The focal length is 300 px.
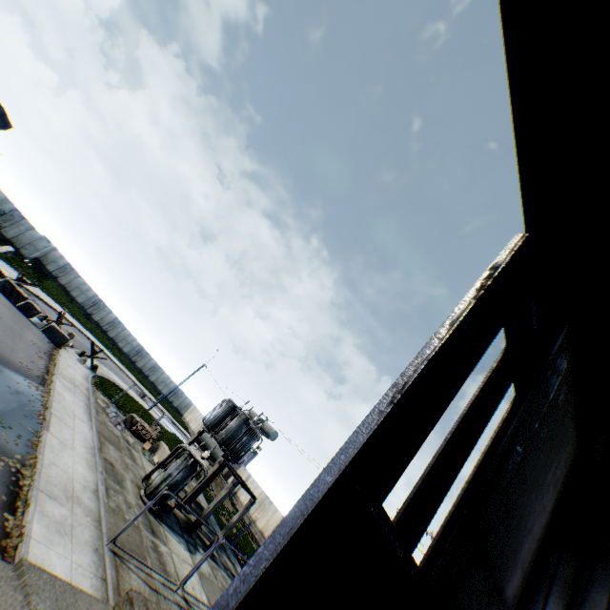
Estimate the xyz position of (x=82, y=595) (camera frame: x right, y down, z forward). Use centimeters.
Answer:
(-540, 704, 740)

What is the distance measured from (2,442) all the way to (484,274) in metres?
14.1

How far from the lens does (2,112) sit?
19.3m

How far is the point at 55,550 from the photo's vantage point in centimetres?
784

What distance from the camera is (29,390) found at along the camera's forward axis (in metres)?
13.7

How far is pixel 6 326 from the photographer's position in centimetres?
1694

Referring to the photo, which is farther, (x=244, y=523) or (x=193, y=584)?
(x=244, y=523)

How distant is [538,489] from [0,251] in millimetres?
41874

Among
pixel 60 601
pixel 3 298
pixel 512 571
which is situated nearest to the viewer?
pixel 512 571

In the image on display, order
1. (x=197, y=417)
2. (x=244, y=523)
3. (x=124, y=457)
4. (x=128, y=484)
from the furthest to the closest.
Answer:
(x=197, y=417) > (x=244, y=523) > (x=124, y=457) > (x=128, y=484)

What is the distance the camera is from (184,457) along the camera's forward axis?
632 inches

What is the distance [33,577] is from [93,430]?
11055 mm

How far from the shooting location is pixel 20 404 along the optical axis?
12117 millimetres

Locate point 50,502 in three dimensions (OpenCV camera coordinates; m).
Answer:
(-7.51, 5.83, 8.98)

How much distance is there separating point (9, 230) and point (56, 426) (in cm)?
3443

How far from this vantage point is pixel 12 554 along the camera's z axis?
693cm

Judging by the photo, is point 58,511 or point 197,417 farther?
point 197,417

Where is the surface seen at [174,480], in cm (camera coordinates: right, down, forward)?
(-659, 891, 1545)

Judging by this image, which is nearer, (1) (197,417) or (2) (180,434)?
(2) (180,434)

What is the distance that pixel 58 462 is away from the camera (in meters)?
11.0

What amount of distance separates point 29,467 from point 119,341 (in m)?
49.6

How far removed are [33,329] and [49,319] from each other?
14.6ft

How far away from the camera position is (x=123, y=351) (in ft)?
176
